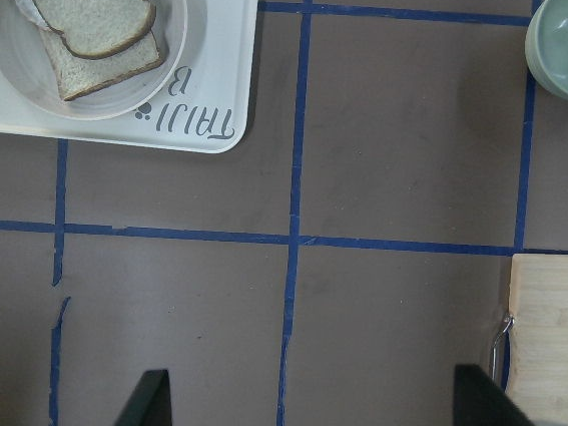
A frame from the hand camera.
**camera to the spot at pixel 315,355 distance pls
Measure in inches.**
19.5

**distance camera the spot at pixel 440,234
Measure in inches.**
19.3

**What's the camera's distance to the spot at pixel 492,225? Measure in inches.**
19.3

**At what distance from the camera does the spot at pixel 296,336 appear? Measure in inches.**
19.4

